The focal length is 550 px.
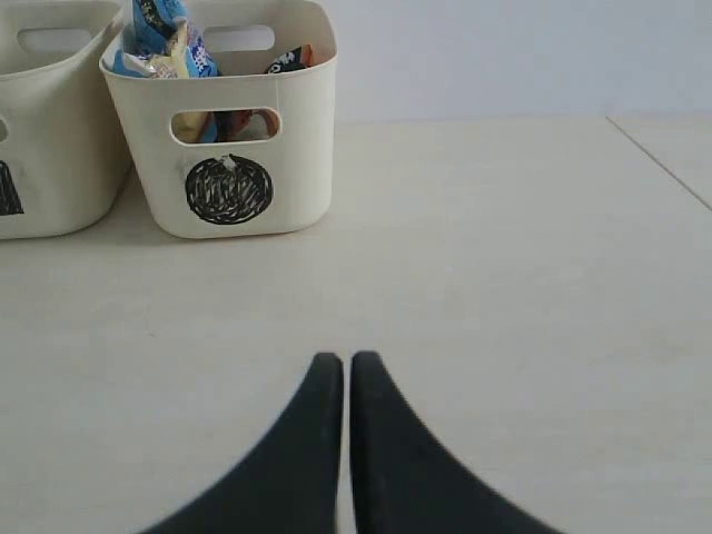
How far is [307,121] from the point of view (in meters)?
0.414

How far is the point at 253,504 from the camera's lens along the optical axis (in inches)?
2.52

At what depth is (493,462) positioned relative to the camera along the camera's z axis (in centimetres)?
29.7

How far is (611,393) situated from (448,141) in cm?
36.4

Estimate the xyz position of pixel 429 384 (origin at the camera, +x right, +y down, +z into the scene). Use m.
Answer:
(0.047, 0.087, 0.340)

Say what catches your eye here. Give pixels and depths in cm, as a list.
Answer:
- circle bin [300, 167]: 43.6 cm
- table [661, 158]: 59.1 cm

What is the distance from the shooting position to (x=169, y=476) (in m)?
0.291

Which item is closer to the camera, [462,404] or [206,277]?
[462,404]

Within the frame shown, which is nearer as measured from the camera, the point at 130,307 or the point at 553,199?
the point at 130,307

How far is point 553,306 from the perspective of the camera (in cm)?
39.9

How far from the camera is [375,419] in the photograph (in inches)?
3.42

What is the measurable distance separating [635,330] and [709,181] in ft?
0.862

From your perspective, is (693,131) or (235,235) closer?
(235,235)

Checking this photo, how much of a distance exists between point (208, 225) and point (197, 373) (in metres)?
0.144

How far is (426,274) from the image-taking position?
430 millimetres

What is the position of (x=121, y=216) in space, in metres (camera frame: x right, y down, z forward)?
(-0.211, -0.024, 0.501)

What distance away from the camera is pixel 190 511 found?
6.2 cm

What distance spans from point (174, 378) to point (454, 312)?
0.638 feet
